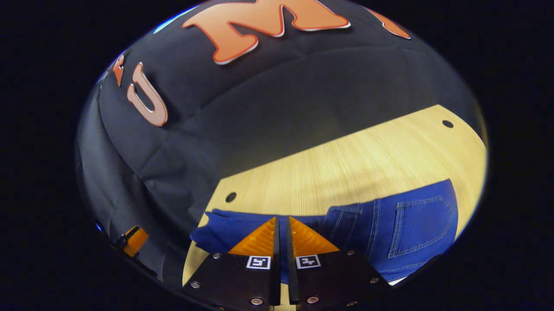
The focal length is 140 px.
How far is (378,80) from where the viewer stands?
0.830 feet

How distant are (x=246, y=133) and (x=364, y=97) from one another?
395 mm

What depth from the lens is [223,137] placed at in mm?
453

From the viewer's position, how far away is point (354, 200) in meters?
0.255

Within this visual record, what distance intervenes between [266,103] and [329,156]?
10.05 inches

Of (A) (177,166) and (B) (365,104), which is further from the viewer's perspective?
(A) (177,166)

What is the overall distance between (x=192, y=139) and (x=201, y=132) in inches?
2.55

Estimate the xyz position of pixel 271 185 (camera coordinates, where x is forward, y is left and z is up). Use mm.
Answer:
(437, 21, -99)

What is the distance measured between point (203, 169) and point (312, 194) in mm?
502

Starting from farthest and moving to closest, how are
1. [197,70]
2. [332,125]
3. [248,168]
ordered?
[248,168]
[332,125]
[197,70]

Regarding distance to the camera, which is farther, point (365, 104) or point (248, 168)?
point (248, 168)

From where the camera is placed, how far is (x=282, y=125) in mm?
408

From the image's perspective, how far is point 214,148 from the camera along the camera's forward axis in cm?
49.5

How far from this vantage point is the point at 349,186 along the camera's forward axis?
28.9 centimetres

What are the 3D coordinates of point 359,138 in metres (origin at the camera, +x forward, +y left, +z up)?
(0.383, -0.261, 0.074)

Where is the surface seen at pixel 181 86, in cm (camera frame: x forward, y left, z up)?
(28.7, 29.7, 25.4)

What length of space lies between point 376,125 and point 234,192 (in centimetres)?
59.9

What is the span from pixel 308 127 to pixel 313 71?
0.195 metres

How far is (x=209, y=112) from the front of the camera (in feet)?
1.230

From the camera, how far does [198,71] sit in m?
0.262

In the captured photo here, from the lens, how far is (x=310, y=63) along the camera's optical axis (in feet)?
0.839

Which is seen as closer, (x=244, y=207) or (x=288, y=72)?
(x=288, y=72)

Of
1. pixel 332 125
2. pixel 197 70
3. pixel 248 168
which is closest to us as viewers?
pixel 197 70
